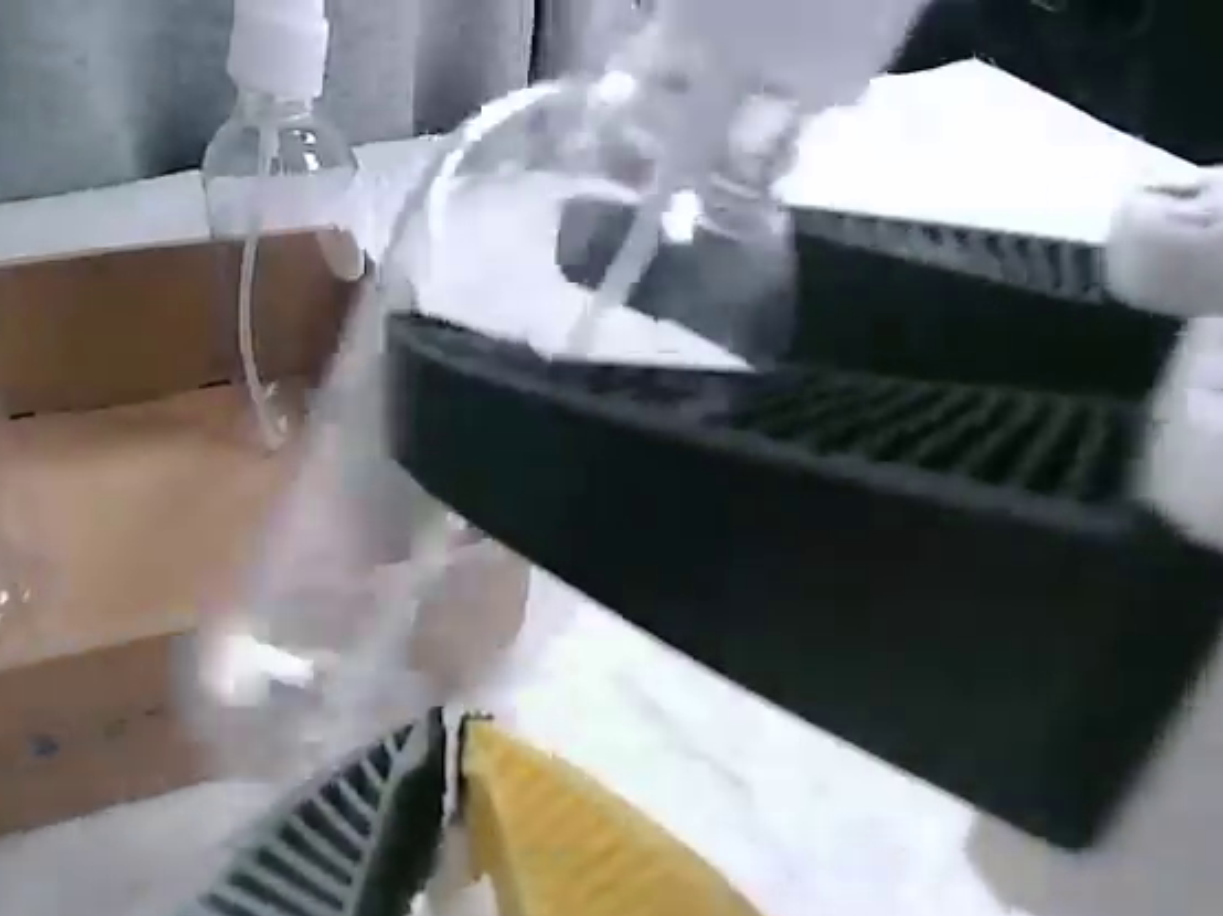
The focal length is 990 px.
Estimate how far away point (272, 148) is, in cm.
28.3
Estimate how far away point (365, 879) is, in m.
0.10
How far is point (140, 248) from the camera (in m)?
0.30
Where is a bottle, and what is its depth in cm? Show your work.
Position in the image: (279, 166)
Edges: (213, 231), (348, 209)
Size in the image = sqrt((348 - 213)^2 + (231 - 209)^2) = 137 px
Actual size: about 4.1 cm
Distance from the camera = focal length * actual size / size in the image = 990 * 4.1 / 137 = 29.6 cm
